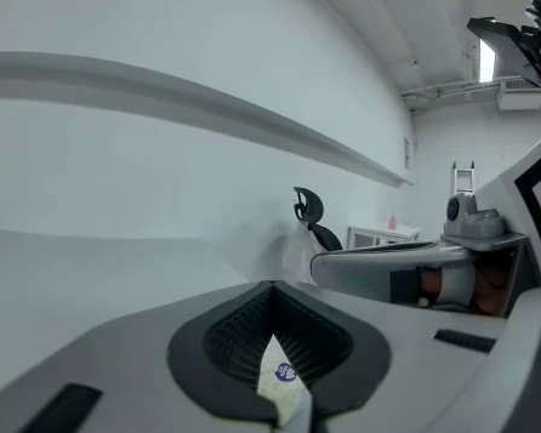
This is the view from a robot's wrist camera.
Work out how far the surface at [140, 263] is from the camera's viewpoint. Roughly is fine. 532 mm
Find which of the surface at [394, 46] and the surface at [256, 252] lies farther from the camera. The surface at [394, 46]
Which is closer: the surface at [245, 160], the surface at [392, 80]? The surface at [245, 160]
